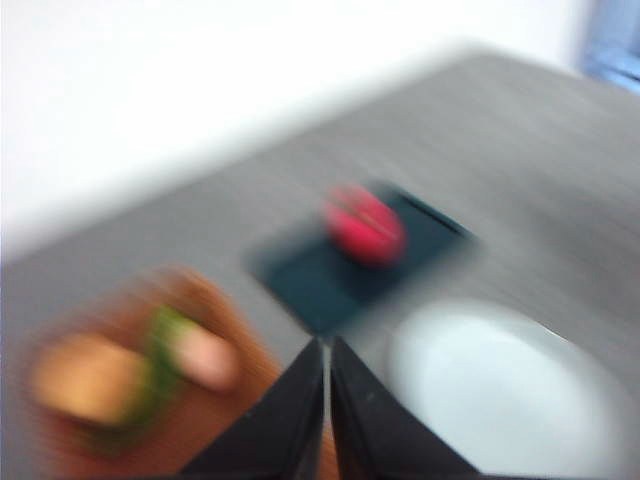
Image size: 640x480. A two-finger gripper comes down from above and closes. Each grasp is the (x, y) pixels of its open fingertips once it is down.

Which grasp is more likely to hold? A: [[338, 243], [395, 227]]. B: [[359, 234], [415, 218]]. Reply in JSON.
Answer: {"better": "A", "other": "finger_hits_object"}

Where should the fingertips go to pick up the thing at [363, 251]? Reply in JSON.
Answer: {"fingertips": [[331, 230], [390, 226]]}

